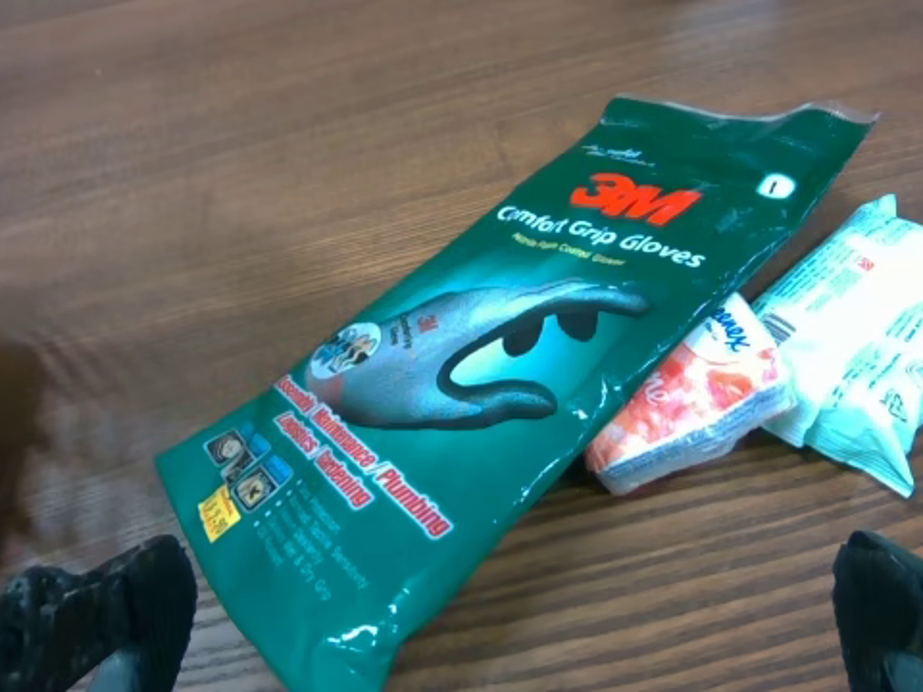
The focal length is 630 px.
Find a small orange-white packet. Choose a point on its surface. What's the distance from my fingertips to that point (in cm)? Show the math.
Where the fingertips would meet: pixel (515, 568), depth ≈ 9.5 cm
Small orange-white packet: pixel (718, 387), depth ≈ 20.1 cm
Forward = object depth - fingertip depth = 20.1 - 9.5 = 10.6 cm
Right of the fingertips ≈ 6.4 cm
Down from the fingertips ≈ -2.1 cm
Total distance = √(forward² + right² + down²) = √(10.6² + 6.4² + (-2.1)²) = 12.6 cm
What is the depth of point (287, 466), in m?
0.211
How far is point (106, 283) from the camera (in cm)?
31.1
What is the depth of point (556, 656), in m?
0.193
